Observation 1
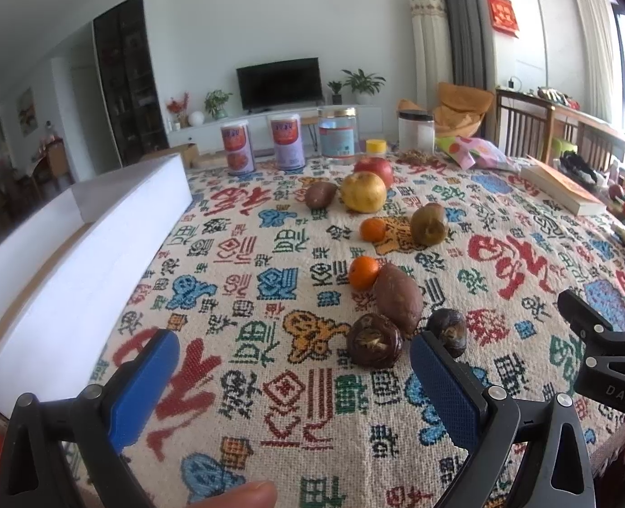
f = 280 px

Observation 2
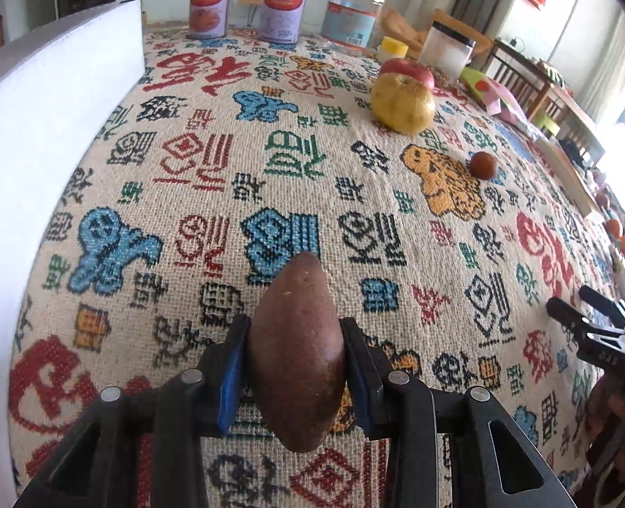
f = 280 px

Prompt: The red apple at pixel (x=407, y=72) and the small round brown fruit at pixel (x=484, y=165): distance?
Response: Approx. 127 mm.

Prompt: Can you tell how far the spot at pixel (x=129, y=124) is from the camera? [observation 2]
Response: Approx. 177 mm.

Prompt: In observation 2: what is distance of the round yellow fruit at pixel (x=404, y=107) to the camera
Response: Approx. 213 mm.

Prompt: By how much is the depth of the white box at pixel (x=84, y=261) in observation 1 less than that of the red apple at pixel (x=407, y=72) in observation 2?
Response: 39 mm.

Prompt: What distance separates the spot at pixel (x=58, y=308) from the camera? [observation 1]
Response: Approx. 161 mm.

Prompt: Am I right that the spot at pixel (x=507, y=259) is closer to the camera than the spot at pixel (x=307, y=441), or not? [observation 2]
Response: No.

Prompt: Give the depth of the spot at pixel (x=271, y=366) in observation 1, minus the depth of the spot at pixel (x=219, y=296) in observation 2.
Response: 77 mm.

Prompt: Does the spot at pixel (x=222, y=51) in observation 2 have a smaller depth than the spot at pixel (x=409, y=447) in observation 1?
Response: No.

